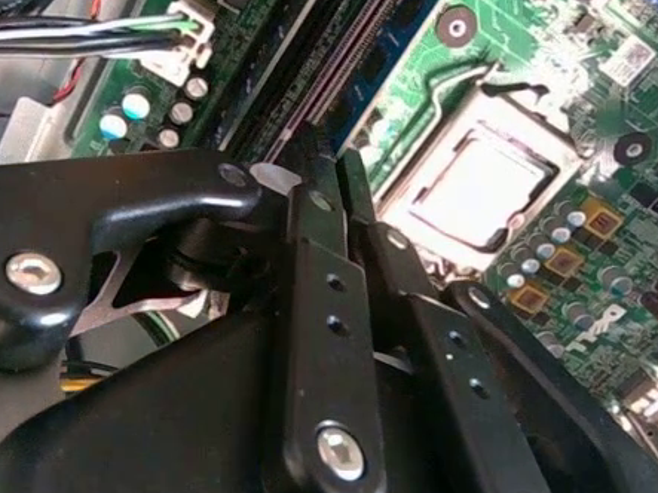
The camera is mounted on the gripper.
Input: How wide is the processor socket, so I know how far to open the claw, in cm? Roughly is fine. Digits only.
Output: 5
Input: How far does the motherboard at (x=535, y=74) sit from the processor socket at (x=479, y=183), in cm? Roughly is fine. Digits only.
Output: 4
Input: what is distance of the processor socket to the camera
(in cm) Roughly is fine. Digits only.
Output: 19
